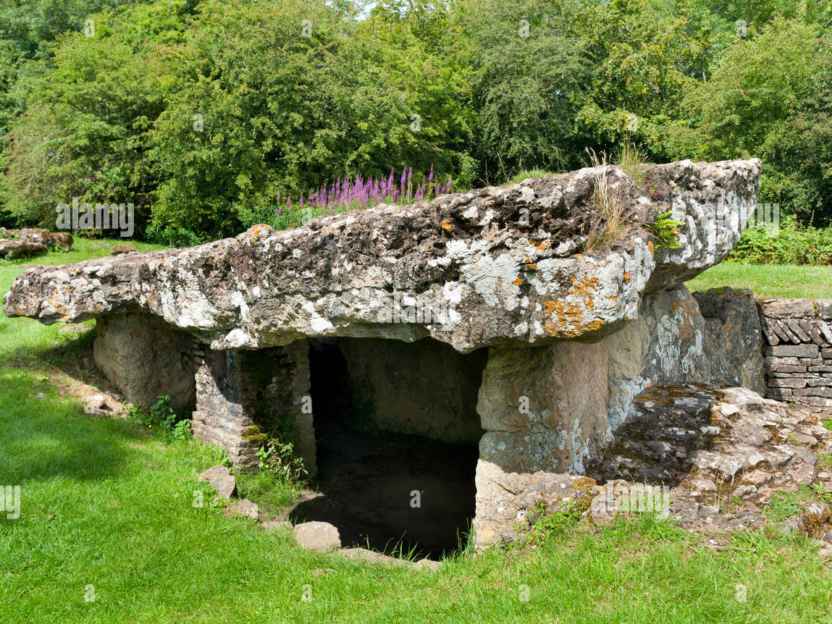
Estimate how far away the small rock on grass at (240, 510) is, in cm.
641.0
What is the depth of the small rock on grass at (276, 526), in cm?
614.5
